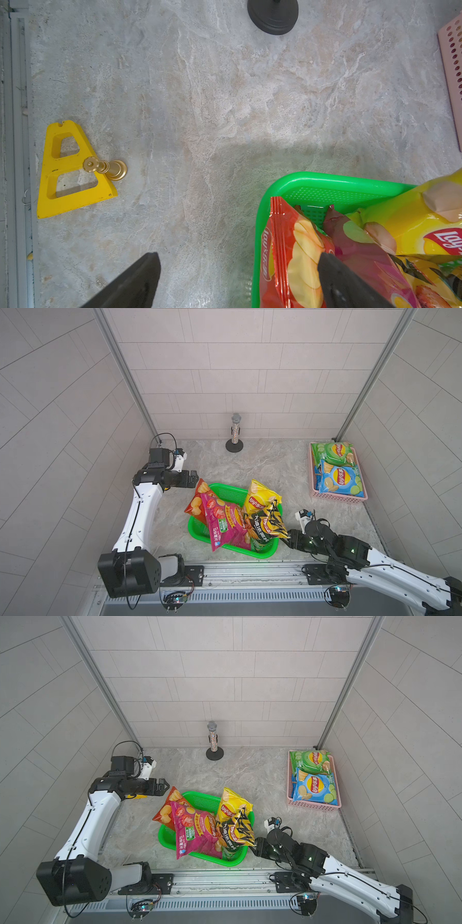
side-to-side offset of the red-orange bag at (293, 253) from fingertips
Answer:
Right by 0.042 m.
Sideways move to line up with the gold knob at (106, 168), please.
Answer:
Left by 0.181 m.
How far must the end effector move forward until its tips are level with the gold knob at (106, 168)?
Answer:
~0.142 m.
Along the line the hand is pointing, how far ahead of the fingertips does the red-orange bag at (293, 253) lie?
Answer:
~0.028 m.
